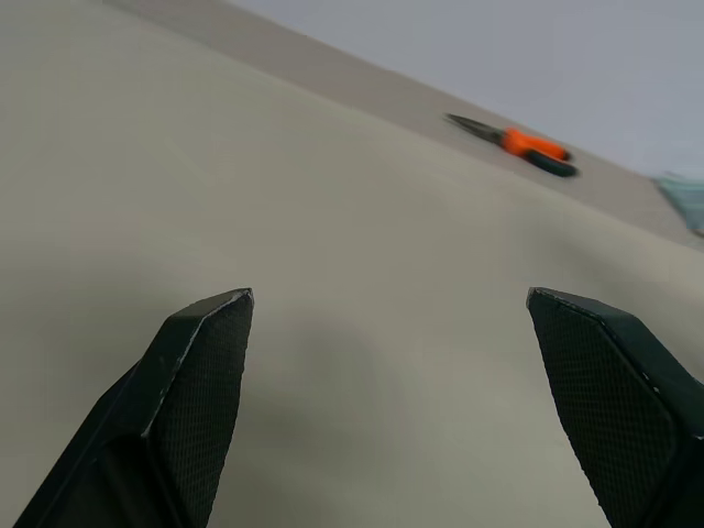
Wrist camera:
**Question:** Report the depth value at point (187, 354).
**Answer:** 67mm

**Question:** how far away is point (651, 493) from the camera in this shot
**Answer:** 61mm

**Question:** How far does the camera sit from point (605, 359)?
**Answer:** 72mm

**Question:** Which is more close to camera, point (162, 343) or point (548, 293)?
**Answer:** point (162, 343)

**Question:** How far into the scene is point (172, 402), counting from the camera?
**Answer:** 62mm

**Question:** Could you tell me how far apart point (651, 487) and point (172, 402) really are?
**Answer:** 69mm

